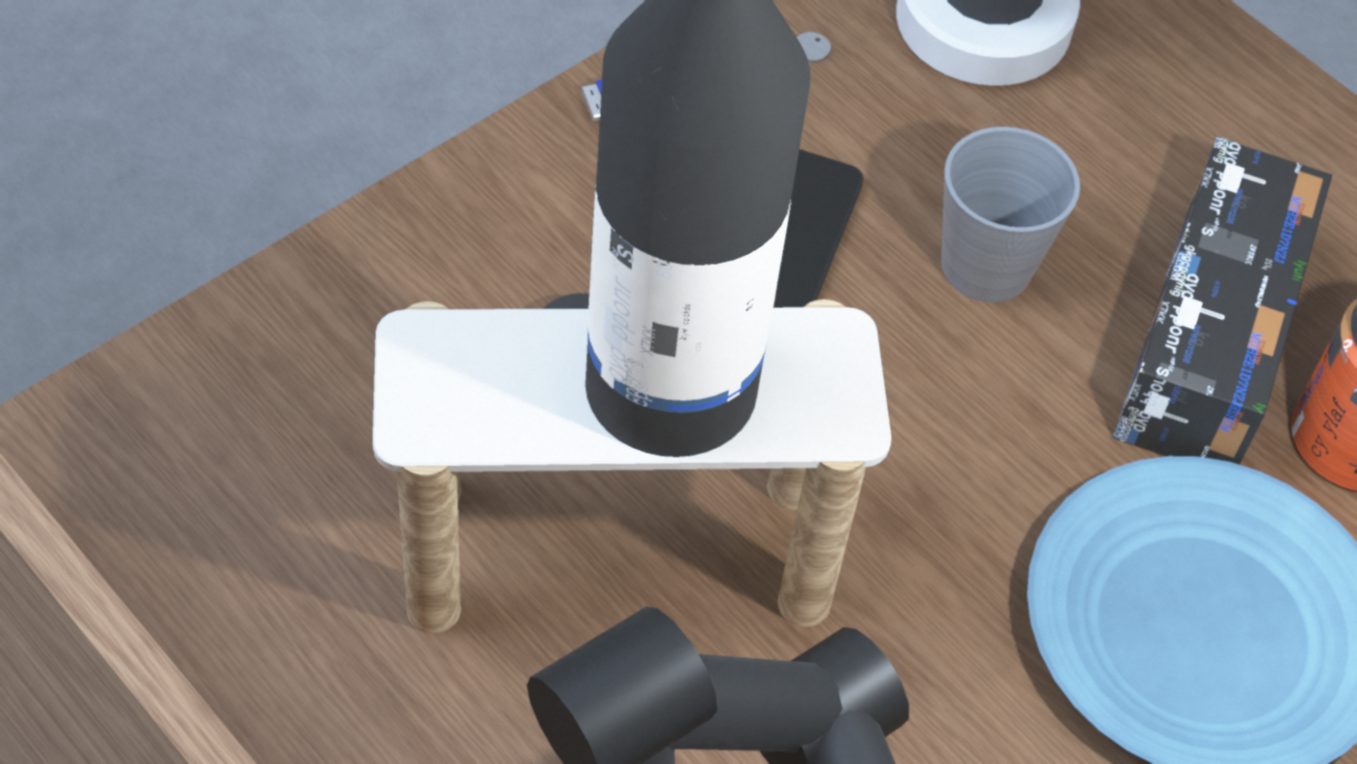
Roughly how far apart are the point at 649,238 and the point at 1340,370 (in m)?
0.487

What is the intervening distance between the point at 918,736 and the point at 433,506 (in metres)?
0.299

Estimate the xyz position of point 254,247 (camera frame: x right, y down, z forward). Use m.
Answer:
(-0.464, -0.147, 2.409)

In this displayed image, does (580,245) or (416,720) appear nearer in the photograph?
(416,720)

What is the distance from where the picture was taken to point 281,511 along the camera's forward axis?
1249 millimetres

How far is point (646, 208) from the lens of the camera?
3.095 ft

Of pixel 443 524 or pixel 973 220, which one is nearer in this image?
pixel 443 524

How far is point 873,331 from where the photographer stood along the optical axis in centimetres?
114.5

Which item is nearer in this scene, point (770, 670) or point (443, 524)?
point (770, 670)

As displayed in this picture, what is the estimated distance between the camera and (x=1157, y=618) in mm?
1242

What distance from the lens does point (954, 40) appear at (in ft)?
4.752

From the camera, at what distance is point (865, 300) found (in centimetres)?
136.3

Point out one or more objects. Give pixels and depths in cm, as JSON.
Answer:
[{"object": "plate", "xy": [1201, 614], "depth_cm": 124.6}]

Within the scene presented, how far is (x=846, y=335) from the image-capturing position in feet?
3.747

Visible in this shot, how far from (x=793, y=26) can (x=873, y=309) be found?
24.1 cm

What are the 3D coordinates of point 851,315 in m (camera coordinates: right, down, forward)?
(0.090, -0.035, 1.150)

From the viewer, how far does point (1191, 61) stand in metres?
1.499

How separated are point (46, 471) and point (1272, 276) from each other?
2.371 feet
